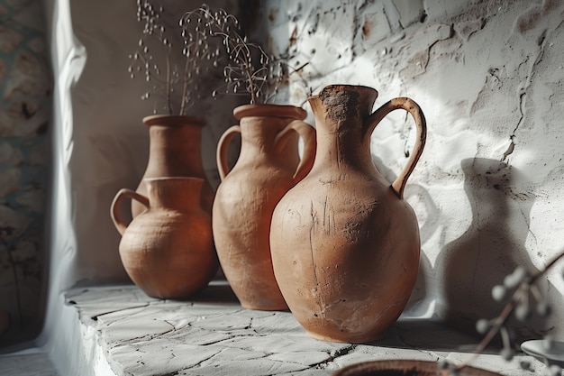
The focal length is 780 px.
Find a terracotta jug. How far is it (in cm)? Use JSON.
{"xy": [348, 225], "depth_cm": 93.4}
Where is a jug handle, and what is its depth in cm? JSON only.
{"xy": [418, 140], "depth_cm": 97.6}
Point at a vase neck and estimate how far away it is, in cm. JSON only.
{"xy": [342, 125], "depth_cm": 98.8}
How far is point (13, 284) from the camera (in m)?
1.497
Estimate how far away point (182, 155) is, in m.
1.345
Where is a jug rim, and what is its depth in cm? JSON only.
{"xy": [269, 111], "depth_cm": 114.4}
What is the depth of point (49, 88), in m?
1.524
